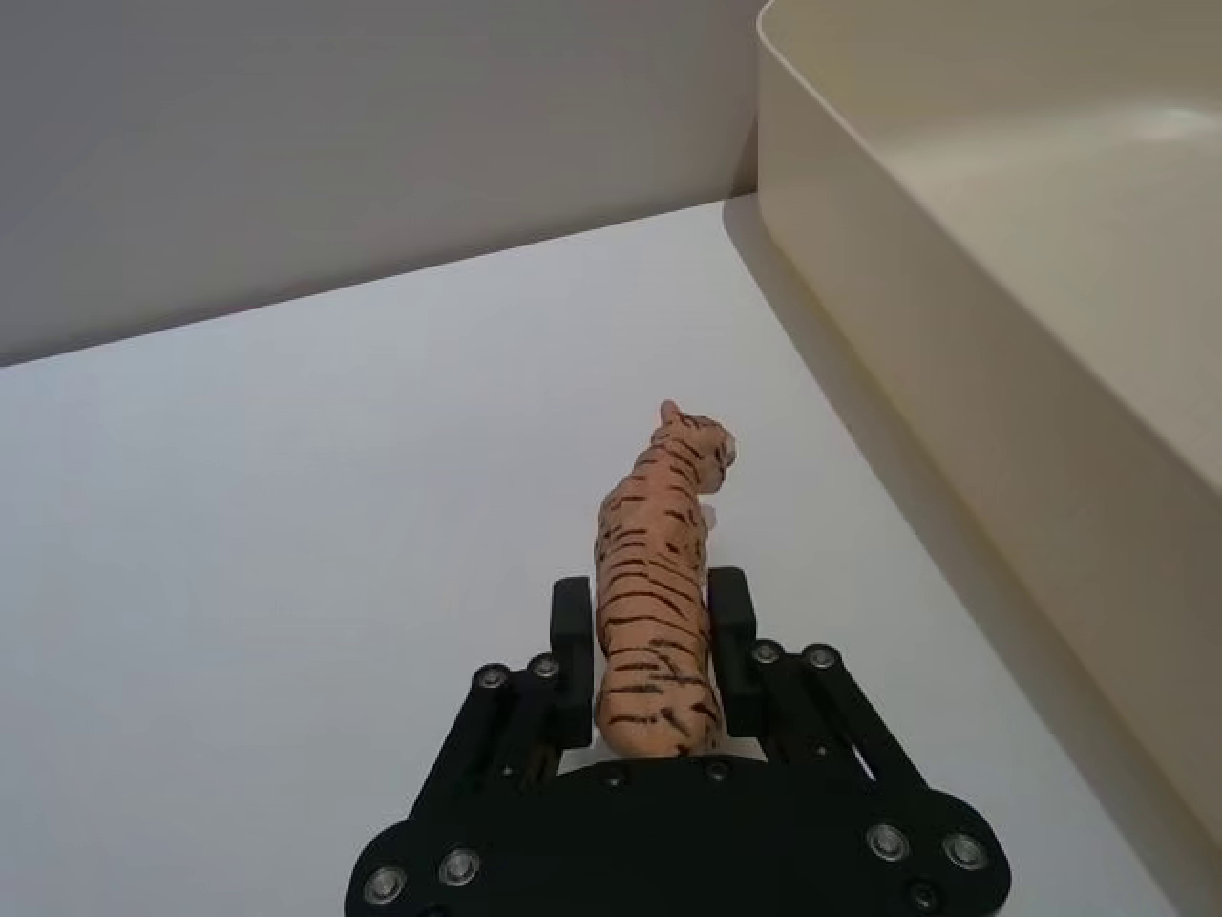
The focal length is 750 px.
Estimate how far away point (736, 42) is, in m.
0.27
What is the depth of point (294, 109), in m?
0.24
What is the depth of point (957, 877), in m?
0.09
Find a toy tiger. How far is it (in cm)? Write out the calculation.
Pixel: (663, 514)
Edge pixels: (597, 577), (706, 582)
Size in pixels = √((706 - 597)² + (582 - 577)²) = 109 px
Physical size ≈ 2.3 cm
Distance from the camera = focal length × physical size / size in pixels = 750 × 2.3 / 109 = 15.8 cm
